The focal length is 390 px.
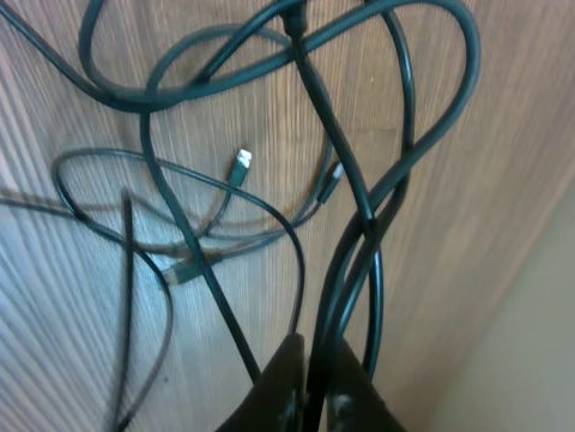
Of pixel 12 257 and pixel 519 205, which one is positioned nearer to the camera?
pixel 12 257

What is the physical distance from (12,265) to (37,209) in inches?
1.70

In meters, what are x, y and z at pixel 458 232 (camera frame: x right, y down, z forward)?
(0.185, 0.018, 0.407)

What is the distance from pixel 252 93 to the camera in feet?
0.739

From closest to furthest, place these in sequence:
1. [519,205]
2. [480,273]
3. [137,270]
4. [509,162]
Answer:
1. [137,270]
2. [509,162]
3. [519,205]
4. [480,273]

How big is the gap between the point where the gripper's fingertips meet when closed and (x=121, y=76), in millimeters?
168

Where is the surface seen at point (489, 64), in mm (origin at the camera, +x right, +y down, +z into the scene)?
(151, -114, 278)

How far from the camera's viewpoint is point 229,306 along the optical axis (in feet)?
1.102

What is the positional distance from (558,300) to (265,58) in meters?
0.509

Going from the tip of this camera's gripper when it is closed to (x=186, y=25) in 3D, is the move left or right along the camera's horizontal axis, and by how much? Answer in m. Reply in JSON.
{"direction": "left", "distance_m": 0.056}

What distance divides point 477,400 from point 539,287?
29.1 centimetres

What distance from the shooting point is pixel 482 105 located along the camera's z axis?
0.302 meters

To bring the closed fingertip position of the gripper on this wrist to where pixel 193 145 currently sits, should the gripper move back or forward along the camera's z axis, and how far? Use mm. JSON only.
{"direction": "forward", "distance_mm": 138}

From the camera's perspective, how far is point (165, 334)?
326 millimetres

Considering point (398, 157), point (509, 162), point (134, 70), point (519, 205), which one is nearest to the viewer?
point (134, 70)

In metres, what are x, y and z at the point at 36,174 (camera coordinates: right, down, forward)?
(-0.129, -0.021, 0.210)

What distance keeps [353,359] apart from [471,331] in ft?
2.073

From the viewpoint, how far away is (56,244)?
0.240 metres

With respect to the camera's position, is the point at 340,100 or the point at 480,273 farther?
the point at 480,273

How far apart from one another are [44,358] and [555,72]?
0.460 m

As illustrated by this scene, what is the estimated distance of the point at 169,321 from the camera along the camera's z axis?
0.318 metres

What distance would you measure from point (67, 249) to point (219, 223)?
3.63 inches

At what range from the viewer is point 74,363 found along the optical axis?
1.005 ft

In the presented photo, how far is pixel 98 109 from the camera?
0.201m

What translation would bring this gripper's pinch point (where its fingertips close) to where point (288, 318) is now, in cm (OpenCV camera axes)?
(-0.6, 6.6, 28.6)

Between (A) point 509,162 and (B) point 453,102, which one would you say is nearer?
(B) point 453,102

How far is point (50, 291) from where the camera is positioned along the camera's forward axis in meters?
0.258
